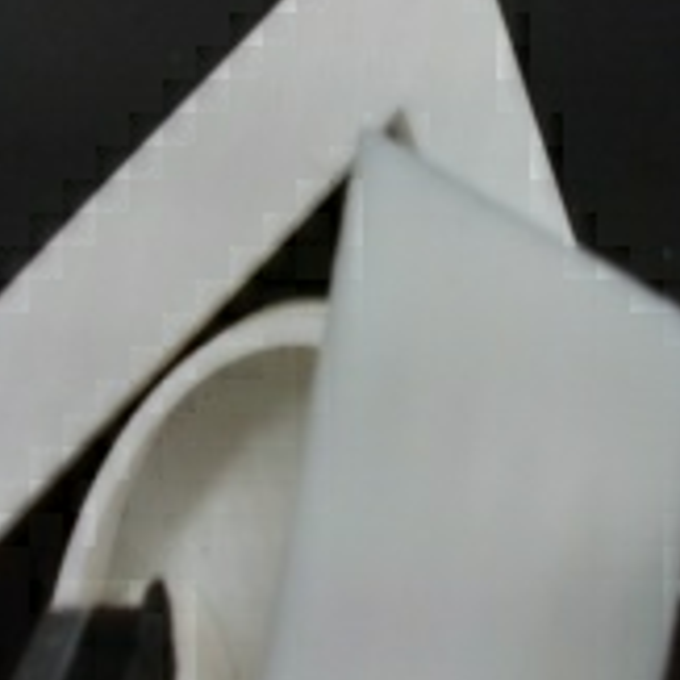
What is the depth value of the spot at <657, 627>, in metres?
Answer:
About 0.063 metres.
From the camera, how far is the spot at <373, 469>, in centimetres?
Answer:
Roughly 6.2 centimetres.
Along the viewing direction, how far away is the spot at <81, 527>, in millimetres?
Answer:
124 millimetres from the camera.
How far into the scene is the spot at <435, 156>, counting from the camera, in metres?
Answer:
Maybe 0.121 metres.
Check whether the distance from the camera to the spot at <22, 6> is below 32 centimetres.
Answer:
Yes
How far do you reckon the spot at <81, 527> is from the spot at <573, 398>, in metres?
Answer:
Straight line: 0.095 metres.
